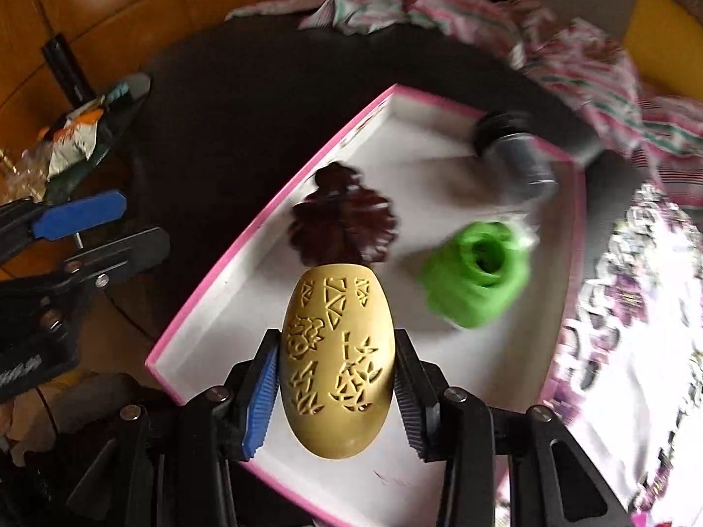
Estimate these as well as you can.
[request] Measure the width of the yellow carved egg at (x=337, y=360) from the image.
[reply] I'd say 4.0 centimeters.
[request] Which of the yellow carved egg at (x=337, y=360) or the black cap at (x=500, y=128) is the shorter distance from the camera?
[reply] The yellow carved egg is closest.
